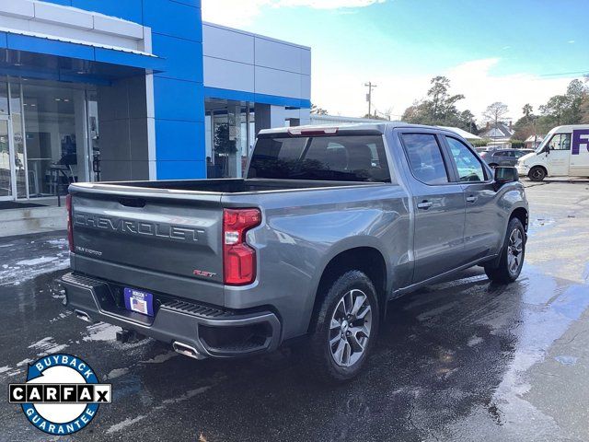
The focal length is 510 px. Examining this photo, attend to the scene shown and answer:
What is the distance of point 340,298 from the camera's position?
367cm

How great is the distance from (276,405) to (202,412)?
500 millimetres

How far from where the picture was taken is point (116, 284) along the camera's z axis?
12.1ft

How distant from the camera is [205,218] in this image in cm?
306

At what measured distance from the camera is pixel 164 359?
13.9 feet

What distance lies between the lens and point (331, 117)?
2872 centimetres

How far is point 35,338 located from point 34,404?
1451 mm

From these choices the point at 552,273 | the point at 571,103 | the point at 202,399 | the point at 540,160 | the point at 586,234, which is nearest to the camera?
the point at 202,399

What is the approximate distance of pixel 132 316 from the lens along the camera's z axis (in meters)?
3.50

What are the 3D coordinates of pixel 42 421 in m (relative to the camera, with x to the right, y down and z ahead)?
(-1.61, 1.28, 3.25)

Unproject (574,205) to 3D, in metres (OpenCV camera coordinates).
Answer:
(8.73, -0.47, 15.86)

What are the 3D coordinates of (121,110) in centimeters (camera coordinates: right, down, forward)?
(-472, -303, 1392)

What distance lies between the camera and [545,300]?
6.00 metres

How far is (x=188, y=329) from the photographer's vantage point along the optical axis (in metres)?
3.08

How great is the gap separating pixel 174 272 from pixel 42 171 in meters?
14.6

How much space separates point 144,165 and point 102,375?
33.6 ft

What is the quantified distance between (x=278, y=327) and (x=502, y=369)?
2078 millimetres

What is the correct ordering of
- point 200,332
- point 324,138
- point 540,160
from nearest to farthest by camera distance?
1. point 200,332
2. point 324,138
3. point 540,160

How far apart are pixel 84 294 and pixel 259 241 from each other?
5.09 feet

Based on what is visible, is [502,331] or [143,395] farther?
[502,331]

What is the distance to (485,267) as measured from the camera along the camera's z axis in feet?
21.3

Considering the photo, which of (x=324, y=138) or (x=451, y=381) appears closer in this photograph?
(x=451, y=381)
